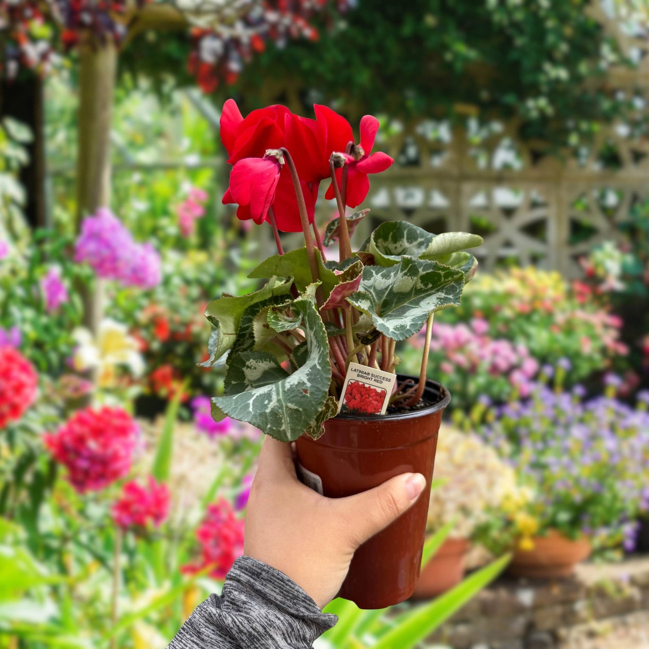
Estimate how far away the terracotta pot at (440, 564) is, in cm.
247.5
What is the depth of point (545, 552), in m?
2.693
